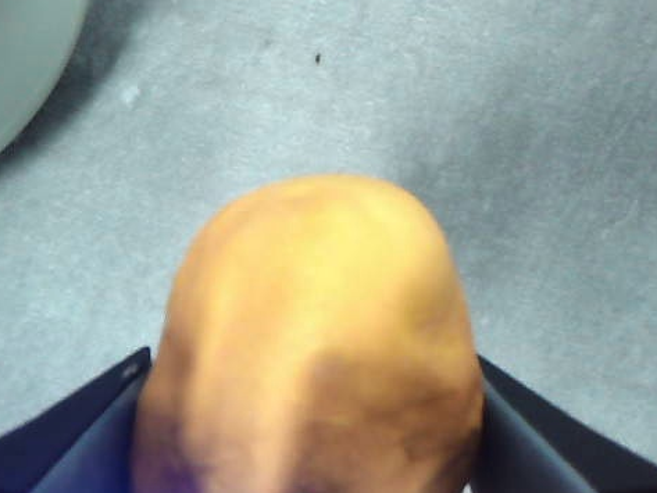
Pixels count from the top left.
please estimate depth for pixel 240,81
11.2in
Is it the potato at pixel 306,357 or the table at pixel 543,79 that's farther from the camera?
The table
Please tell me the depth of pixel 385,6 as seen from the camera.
11.3in
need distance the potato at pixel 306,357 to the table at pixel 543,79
9.4in
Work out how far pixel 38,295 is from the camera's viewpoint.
10.8in
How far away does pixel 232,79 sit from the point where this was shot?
11.2in
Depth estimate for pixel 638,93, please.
11.1in
